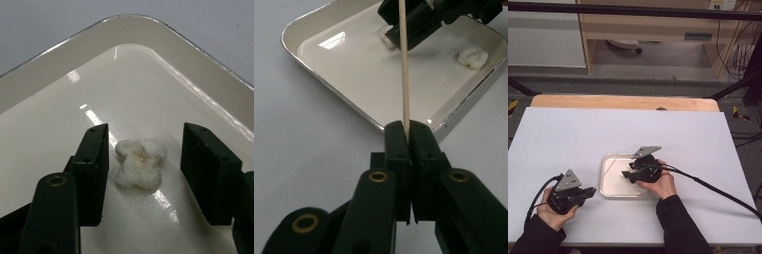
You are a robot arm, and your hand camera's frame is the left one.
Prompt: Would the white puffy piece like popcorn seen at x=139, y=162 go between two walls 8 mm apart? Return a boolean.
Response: false

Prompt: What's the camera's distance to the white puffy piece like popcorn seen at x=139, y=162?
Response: roughly 4.1 in

